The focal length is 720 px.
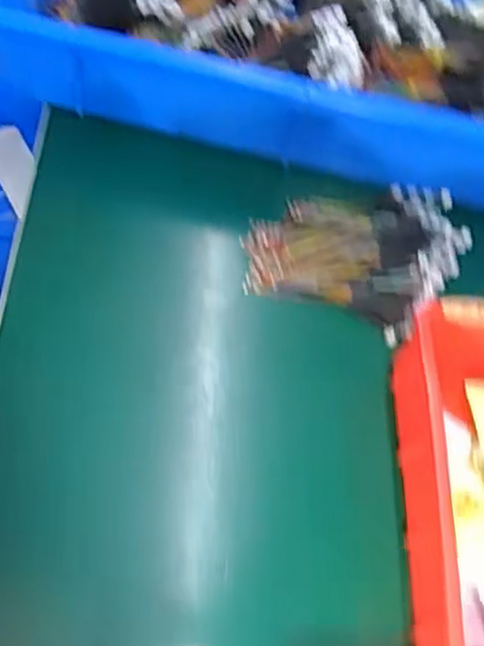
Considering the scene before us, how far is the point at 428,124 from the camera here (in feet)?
1.575

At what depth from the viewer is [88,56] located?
46.2 cm

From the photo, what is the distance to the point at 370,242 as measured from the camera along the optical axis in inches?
19.74

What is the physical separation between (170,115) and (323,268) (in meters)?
0.154

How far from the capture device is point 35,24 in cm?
46.0

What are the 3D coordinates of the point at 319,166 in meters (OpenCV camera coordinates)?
(0.054, -0.113, 0.542)

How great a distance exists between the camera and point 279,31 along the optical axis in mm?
580

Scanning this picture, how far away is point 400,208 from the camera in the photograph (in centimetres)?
54.1

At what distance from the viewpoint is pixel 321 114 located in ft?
1.598

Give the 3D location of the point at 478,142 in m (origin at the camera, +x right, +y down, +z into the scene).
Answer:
(0.148, -0.114, 0.484)

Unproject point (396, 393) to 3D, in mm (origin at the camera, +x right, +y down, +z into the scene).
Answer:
(92, 44, 448)

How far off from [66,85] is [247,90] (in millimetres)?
126

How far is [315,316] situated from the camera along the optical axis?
0.479 m

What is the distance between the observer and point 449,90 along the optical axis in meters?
0.559
